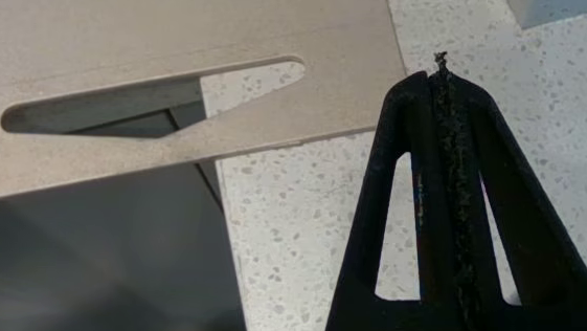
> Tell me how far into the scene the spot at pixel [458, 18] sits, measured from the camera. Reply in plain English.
36.0 centimetres or so.
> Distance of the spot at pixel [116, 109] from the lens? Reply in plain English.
36.4 centimetres from the camera.
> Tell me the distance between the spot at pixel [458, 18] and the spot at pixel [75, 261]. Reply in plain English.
The distance is about 42.0 centimetres.
